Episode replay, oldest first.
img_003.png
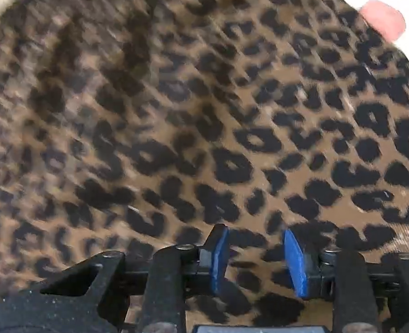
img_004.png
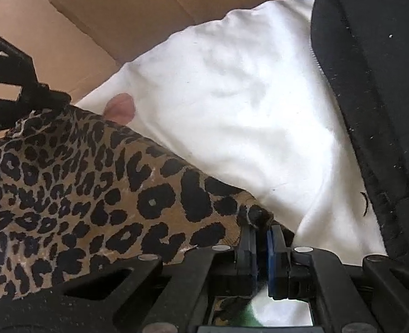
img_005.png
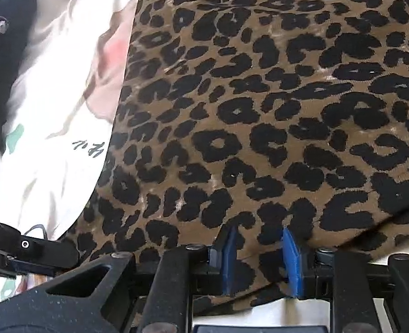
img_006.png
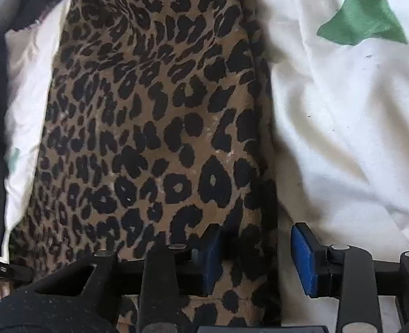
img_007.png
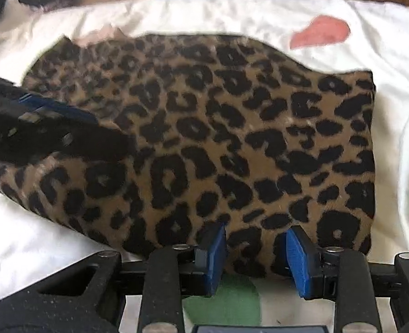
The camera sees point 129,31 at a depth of 41.5 centimetres.
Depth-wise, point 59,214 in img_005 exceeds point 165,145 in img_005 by 5.8 centimetres.
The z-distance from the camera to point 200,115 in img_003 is 22.5 centimetres.
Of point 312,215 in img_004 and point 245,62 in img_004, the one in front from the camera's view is point 312,215 in img_004.
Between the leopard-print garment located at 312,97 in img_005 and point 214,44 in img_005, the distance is 10.7 centimetres.
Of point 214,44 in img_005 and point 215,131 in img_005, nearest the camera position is point 215,131 in img_005.
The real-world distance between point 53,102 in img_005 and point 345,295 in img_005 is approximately 40.8 centimetres.
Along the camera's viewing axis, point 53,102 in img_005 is 39.1 centimetres out.
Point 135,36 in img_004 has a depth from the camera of 37.6 centimetres.
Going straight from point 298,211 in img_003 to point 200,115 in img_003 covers 9.0 centimetres.
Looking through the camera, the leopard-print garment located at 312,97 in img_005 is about 18.8 centimetres away.
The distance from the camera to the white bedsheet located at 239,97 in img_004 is 23.9 centimetres.
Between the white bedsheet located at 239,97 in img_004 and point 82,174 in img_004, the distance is 14.2 centimetres.
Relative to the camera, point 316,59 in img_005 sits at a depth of 20.9 centimetres.
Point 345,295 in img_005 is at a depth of 6.6 centimetres.
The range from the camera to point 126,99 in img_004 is 33.3 centimetres.
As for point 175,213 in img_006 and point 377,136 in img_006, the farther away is point 175,213 in img_006.
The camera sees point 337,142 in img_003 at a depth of 19.0 centimetres.
